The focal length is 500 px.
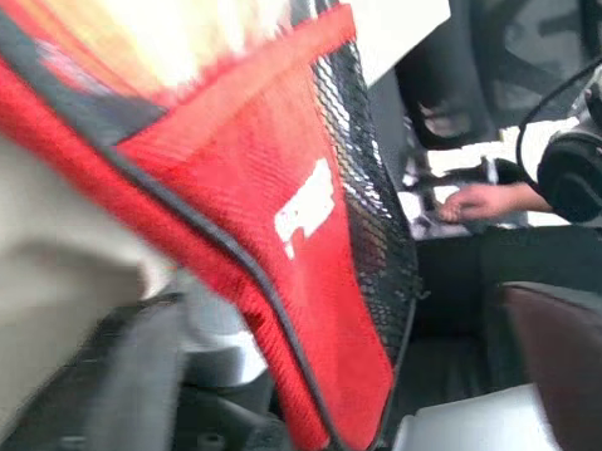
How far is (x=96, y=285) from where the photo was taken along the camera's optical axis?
0.117 m

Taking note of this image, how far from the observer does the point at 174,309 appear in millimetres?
96

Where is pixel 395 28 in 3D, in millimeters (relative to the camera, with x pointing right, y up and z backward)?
(79, 165, -417)

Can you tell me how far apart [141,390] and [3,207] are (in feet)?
0.174

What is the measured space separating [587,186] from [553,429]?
0.805 feet

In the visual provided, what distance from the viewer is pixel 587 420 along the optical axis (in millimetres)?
76

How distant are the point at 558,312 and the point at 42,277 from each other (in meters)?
0.108

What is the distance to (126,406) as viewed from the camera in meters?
0.072

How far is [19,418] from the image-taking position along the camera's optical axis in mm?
61

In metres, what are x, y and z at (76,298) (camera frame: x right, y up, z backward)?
(-0.053, -0.017, -0.114)

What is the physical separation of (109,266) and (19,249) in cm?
2.0

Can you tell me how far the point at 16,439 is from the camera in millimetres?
58

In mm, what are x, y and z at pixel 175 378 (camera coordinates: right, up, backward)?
(-26, -33, -102)

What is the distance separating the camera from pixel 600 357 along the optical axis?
7.4 centimetres

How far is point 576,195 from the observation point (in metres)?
0.300

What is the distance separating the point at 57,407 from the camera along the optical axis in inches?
2.45

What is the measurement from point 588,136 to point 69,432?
1.002 ft
